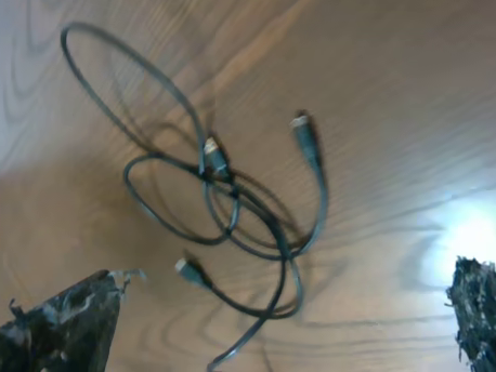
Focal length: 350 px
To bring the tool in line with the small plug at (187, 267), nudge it left.
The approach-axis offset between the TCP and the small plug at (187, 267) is 27.1 cm.
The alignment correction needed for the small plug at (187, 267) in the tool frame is 10.9 cm left and 20.9 cm down.
